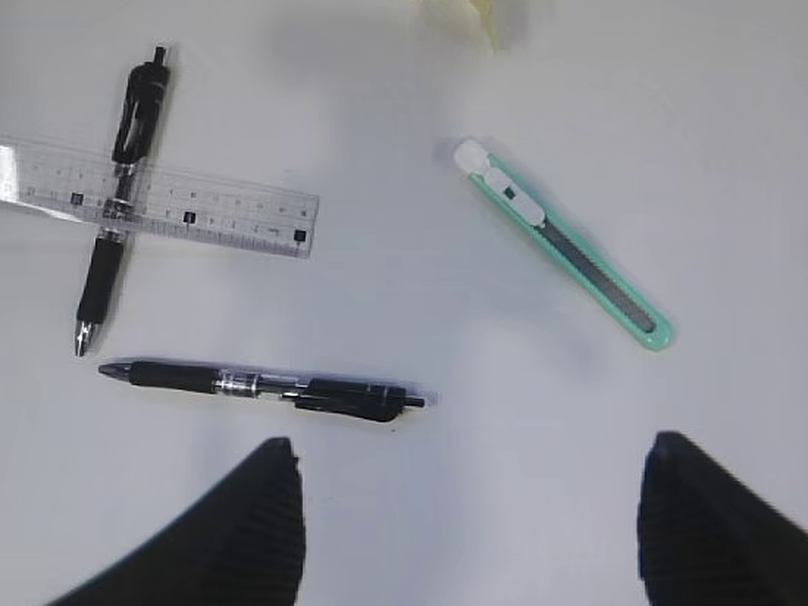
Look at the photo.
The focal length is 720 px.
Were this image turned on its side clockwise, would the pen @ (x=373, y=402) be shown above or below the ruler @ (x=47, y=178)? below
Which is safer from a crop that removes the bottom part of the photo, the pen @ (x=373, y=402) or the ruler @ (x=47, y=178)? the ruler
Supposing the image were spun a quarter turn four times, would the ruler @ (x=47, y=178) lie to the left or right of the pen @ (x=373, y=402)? left
